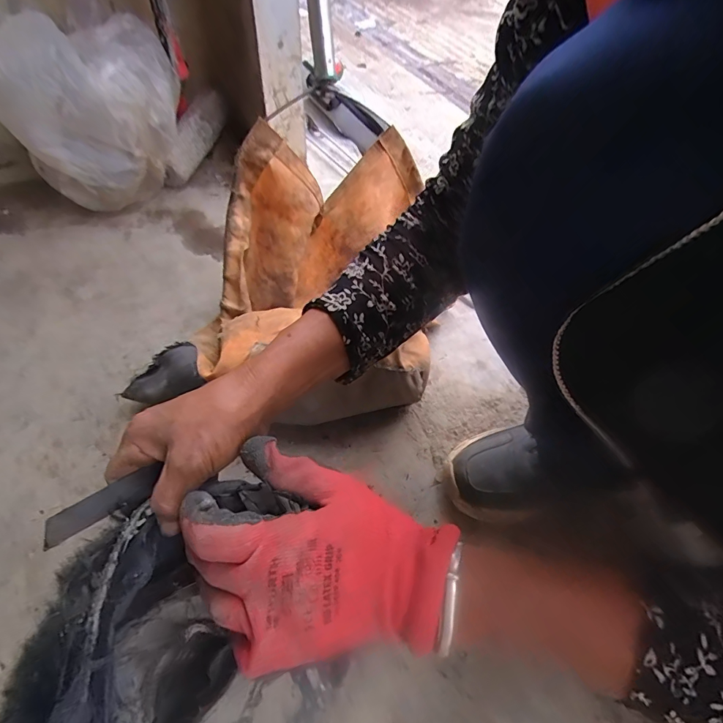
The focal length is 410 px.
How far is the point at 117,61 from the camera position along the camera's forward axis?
650 millimetres

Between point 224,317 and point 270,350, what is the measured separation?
31.1 centimetres

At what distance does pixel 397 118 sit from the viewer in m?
1.45

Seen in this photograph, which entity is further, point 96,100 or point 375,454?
point 96,100

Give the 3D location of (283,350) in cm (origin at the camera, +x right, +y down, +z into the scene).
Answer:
(-5.6, -0.6, 29.4)

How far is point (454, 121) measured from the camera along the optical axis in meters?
1.50

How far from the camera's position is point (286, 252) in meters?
0.57

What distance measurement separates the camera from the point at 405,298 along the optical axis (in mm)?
341

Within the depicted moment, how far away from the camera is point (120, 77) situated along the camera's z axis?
664 mm

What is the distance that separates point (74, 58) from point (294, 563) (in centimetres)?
79.2

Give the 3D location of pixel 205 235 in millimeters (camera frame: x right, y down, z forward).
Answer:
(-278, -217, 755)

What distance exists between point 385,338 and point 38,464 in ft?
1.42

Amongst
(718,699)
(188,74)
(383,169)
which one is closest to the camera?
(718,699)

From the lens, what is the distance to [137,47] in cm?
68.5

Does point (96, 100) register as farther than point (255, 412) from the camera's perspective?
Yes

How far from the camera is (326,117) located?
1016 millimetres

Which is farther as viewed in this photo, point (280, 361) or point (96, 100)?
point (96, 100)

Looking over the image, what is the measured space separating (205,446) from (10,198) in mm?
838

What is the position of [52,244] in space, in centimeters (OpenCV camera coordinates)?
(-51.3, -18.8, 70.1)

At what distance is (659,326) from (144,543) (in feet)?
1.12

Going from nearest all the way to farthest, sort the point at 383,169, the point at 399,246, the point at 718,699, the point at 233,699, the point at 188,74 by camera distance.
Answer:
the point at 718,699 → the point at 233,699 → the point at 399,246 → the point at 383,169 → the point at 188,74

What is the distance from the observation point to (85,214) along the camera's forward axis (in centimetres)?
75.2

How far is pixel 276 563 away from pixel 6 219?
2.920 feet
